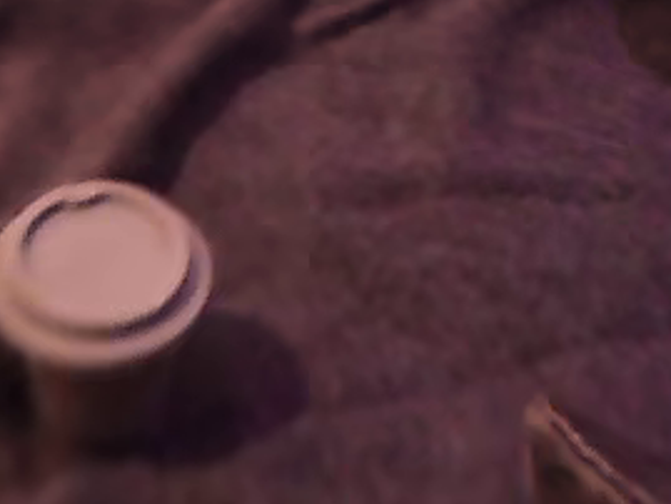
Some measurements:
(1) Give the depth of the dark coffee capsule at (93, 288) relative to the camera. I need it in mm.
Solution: 172mm.
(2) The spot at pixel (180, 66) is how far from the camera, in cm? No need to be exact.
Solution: It's 27cm away.
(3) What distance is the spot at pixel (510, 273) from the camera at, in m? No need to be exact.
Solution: Looks like 0.25m.
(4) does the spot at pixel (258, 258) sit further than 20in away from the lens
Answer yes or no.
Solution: no
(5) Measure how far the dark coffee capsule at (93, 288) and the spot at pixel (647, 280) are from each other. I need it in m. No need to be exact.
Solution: Around 0.13m, point to point.
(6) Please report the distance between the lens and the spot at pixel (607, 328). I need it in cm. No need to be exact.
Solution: I'd estimate 24cm.
